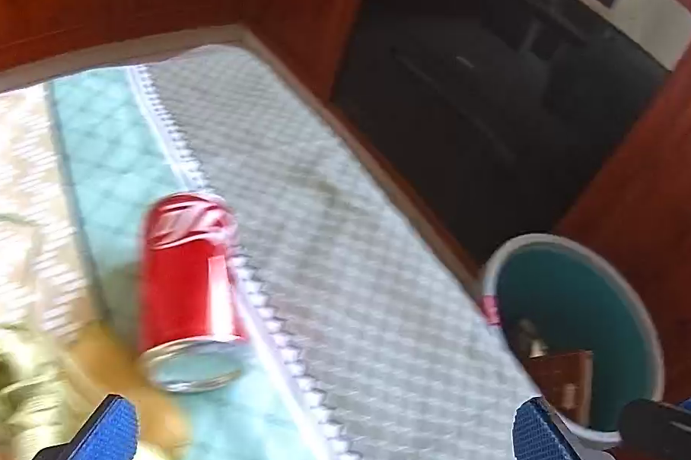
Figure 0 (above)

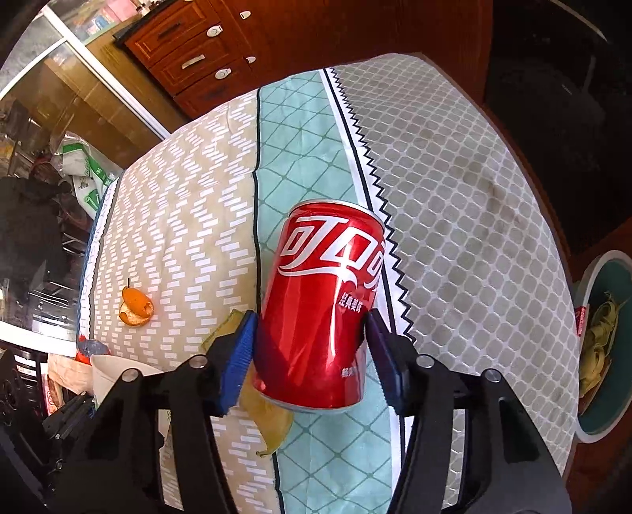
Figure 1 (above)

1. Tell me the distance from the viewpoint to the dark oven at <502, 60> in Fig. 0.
Its depth is about 65.8 cm.
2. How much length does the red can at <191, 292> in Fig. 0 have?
It measures roughly 10.6 cm.
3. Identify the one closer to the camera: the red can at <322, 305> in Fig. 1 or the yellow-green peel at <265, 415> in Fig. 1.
Closer: the red can
